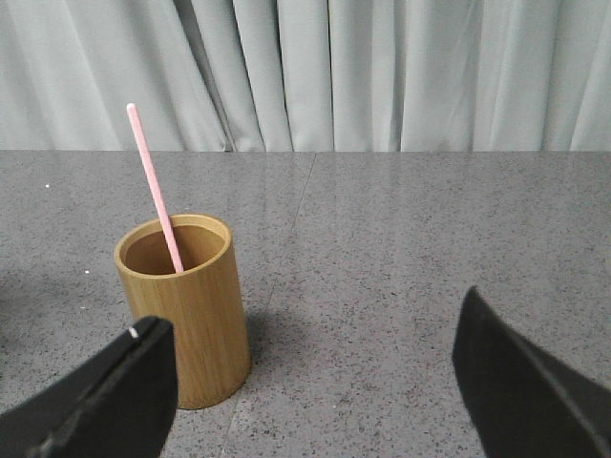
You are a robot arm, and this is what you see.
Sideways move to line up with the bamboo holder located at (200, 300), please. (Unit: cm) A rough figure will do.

About 7 centimetres to the left.

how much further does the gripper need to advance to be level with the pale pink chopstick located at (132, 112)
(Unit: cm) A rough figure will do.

The pale pink chopstick located at (132, 112) is 26 centimetres ahead.

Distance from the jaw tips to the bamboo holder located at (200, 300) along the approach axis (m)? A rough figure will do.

Looks like 0.18 metres.

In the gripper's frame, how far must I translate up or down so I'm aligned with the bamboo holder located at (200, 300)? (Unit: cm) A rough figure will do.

For the arm to point straight at the bamboo holder located at (200, 300), its up/down shift in the gripper's own frame is 9 centimetres down.

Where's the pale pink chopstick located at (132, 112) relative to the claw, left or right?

I'm going with left.

